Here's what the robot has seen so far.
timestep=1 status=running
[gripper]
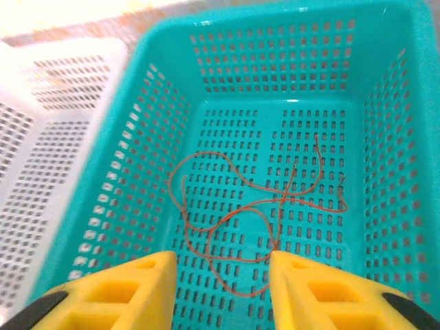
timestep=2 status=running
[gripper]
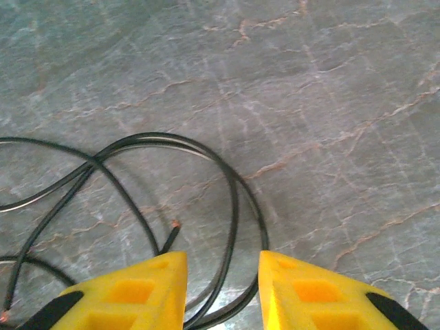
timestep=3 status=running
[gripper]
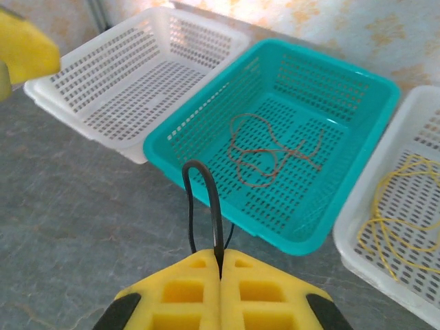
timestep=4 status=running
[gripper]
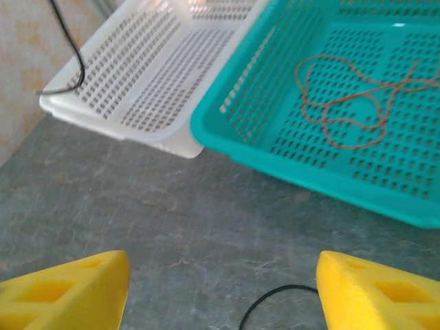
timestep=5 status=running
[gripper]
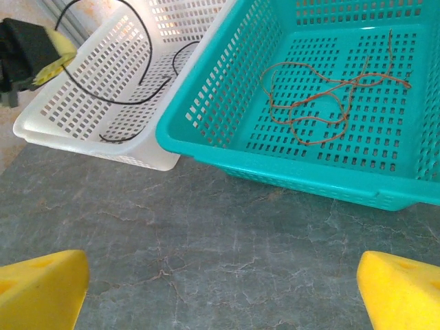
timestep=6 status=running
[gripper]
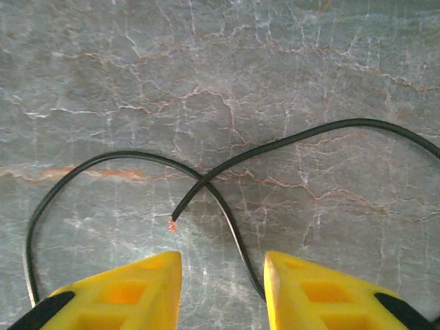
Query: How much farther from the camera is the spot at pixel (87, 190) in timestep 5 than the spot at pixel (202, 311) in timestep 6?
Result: 28.1 cm
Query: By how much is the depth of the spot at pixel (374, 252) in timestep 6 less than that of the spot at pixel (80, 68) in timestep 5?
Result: 32.7 cm
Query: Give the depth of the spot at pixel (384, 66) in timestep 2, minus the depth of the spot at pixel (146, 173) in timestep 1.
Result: -15.0 cm
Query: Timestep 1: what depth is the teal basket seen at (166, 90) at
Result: Approx. 30.4 cm
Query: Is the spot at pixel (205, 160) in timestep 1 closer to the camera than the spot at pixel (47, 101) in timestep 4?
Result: Yes
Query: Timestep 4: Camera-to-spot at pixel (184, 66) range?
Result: Approx. 47.4 cm
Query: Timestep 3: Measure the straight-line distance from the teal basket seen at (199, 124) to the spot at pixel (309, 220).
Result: Approx. 22.5 cm
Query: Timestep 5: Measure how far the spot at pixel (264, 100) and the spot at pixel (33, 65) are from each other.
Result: Approx. 27.7 cm
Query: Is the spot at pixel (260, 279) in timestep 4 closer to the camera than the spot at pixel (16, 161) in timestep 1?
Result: Yes
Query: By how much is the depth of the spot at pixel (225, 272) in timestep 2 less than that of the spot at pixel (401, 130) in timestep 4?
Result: 16.2 cm
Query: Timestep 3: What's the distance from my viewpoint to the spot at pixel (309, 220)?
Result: Approx. 35.5 cm
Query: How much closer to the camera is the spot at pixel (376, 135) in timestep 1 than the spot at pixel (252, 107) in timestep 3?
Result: 31.0 cm
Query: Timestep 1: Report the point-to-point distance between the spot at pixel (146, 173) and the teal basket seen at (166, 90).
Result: Approx. 9.7 cm
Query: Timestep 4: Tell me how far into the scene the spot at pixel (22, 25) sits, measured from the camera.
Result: Approx. 54.9 cm
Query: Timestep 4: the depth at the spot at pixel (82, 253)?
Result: Approx. 34.8 cm
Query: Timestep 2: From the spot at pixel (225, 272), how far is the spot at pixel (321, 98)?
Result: Approx. 9.7 cm
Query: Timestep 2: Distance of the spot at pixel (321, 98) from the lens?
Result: Approx. 12.9 cm
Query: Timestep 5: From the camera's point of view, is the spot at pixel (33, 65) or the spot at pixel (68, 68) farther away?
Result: The spot at pixel (68, 68)
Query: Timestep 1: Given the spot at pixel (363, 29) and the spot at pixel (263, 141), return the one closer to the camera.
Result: The spot at pixel (363, 29)
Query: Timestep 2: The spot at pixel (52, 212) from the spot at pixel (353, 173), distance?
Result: Approx. 15.2 cm
